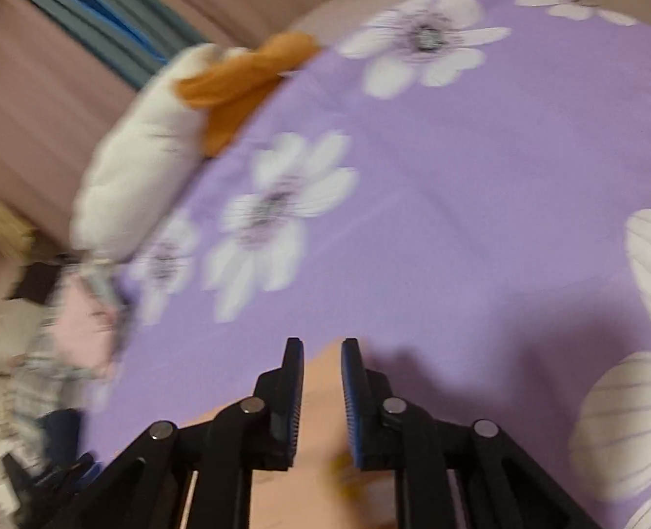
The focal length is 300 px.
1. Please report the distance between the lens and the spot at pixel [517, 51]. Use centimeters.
22.5 cm
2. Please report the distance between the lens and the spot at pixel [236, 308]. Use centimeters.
30.1 cm
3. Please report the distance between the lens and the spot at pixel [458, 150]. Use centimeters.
21.5 cm
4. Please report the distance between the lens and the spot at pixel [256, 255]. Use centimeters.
33.0 cm
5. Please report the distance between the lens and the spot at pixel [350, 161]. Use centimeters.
30.9 cm
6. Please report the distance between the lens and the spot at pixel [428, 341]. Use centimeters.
15.5 cm
